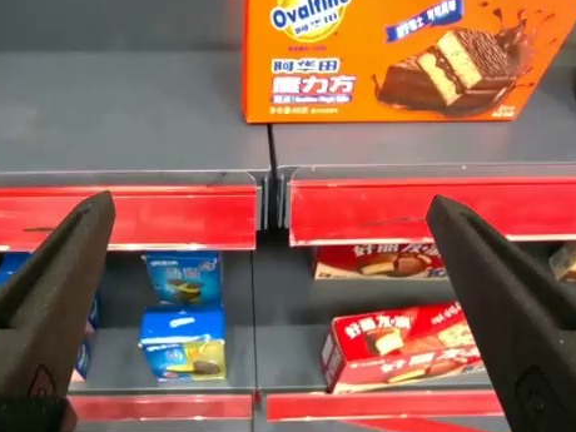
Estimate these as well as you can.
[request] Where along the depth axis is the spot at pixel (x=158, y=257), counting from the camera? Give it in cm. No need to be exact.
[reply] It's roughly 51 cm from the lens.
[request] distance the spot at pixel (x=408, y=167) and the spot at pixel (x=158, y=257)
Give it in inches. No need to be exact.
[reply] Close to 14 in.
